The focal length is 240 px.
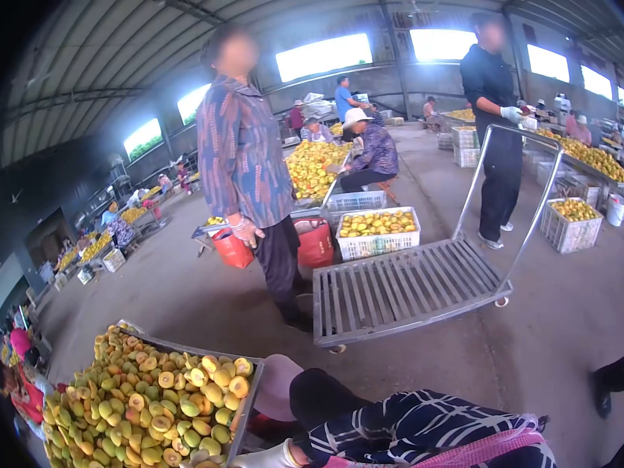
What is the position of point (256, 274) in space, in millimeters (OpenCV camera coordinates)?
(-474, 338, 1970)

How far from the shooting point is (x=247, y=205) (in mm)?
851

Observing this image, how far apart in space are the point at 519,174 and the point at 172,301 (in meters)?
3.058

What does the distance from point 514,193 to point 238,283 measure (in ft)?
7.679

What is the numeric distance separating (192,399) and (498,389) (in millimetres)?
1238

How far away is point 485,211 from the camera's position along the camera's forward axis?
149.2cm

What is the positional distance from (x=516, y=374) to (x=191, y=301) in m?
2.322

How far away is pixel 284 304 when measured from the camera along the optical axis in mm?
1182

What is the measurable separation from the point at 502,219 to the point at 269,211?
1.714m

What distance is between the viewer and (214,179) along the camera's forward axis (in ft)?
2.404

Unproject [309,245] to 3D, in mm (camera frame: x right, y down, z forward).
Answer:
(-16, 82, 1764)

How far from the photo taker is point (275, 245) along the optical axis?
39.55 inches

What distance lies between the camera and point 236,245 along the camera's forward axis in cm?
203.5

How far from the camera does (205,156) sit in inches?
27.91

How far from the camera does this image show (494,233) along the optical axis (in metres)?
1.480

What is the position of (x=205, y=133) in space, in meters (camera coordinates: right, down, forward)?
(-0.352, -0.330, 0.682)

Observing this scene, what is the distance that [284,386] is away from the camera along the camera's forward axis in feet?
2.312
